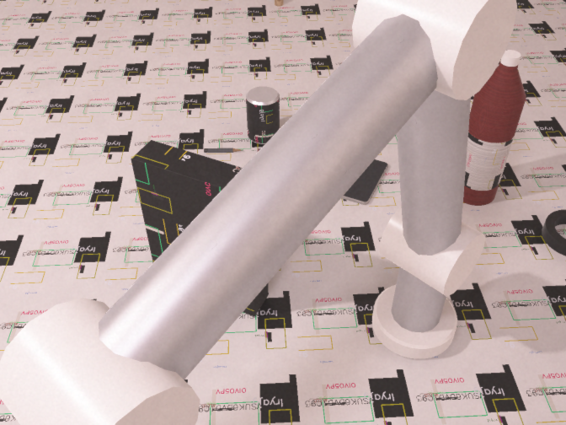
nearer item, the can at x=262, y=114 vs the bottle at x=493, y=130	bottle
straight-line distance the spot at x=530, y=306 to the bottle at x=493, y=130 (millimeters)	318
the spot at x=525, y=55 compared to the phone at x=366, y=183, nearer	phone at x=366, y=183
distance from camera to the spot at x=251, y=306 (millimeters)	1005
